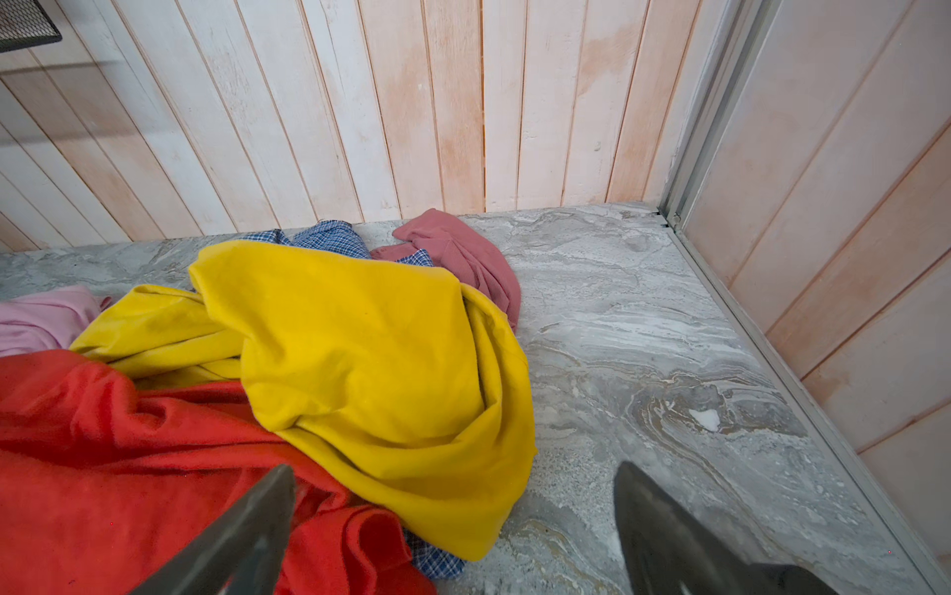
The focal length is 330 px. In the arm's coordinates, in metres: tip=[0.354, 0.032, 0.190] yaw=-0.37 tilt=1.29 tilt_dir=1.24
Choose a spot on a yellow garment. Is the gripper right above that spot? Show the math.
Yellow garment: pixel (384, 366)
Going straight down, the gripper lands at: (480, 588)
Error right in the image ≈ -0.040 m
Error up in the image ≈ 0.071 m
Image right, in the arm's axes = (cos(yaw), sin(yaw)) = (cos(-0.37), sin(-0.37)) = (0.932, -0.362)
Image up, in the arm's axes = (-sin(yaw), cos(yaw)) = (0.362, 0.932)
Move = error right · image right + error up · image up = -0.040 · (0.932, -0.362) + 0.071 · (0.362, 0.932) = (-0.012, 0.081) m
Target = tip + move = (0.354, 0.032) + (-0.012, 0.081) = (0.342, 0.113) m
Length of the move = √((-0.012)² + 0.081²) = 0.082 m
Lined up (within 0.02 m)? 0.082 ≥ 0.02, so no
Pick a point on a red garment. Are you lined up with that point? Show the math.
Red garment: pixel (460, 251)
Going straight down, the gripper lands at: (480, 588)
Error right in the image ≈ -0.002 m
Error up in the image ≈ 0.280 m
Image right, in the arm's axes = (cos(yaw), sin(yaw)) = (cos(-0.37), sin(-0.37)) = (0.932, -0.362)
Image up, in the arm's axes = (-sin(yaw), cos(yaw)) = (0.362, 0.932)
Move = error right · image right + error up · image up = -0.002 · (0.932, -0.362) + 0.280 · (0.362, 0.932) = (0.099, 0.262) m
Target = tip + move = (0.354, 0.032) + (0.099, 0.262) = (0.453, 0.294) m
Length of the move = √(0.099² + 0.262²) = 0.280 m
Lined up (within 0.02 m)? 0.280 ≥ 0.02, so no
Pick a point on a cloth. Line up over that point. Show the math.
Cloth: pixel (332, 236)
Going straight down, the gripper lands at: (480, 588)
Error right in the image ≈ -0.171 m
Error up in the image ≈ 0.332 m
Image right, in the arm's axes = (cos(yaw), sin(yaw)) = (cos(-0.37), sin(-0.37)) = (0.932, -0.362)
Image up, in the arm's axes = (-sin(yaw), cos(yaw)) = (0.362, 0.932)
Move = error right · image right + error up · image up = -0.171 · (0.932, -0.362) + 0.332 · (0.362, 0.932) = (-0.039, 0.371) m
Target = tip + move = (0.354, 0.032) + (-0.039, 0.371) = (0.315, 0.403) m
Length of the move = √((-0.039)² + 0.371²) = 0.373 m
Lined up to begin with (within 0.02 m)? 0.373 ≥ 0.02, so no
